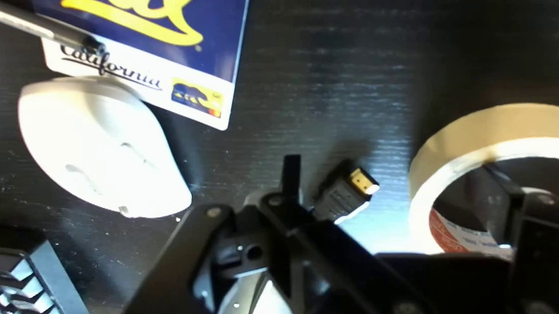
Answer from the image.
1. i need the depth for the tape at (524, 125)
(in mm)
152 mm or so.
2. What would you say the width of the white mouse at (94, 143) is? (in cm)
I'd say 6.4 cm.
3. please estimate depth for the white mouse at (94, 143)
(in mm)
Depth: 175 mm.
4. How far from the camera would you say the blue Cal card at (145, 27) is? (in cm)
16.3 cm, roughly.
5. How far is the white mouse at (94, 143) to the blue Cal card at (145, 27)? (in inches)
Estimated: 2.4 in.
